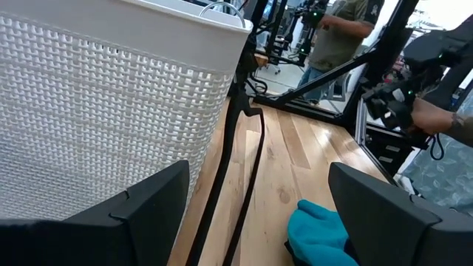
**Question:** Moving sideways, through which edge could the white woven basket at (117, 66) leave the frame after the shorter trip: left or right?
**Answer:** left

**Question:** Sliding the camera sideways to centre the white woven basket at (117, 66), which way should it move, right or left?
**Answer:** left

